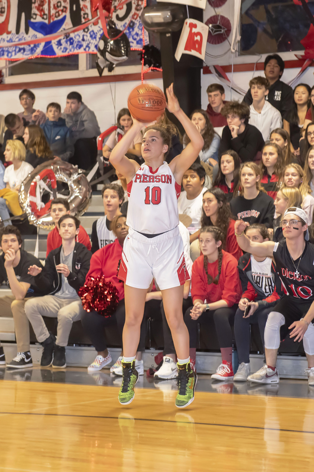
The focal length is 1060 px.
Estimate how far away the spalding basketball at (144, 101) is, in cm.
669.5
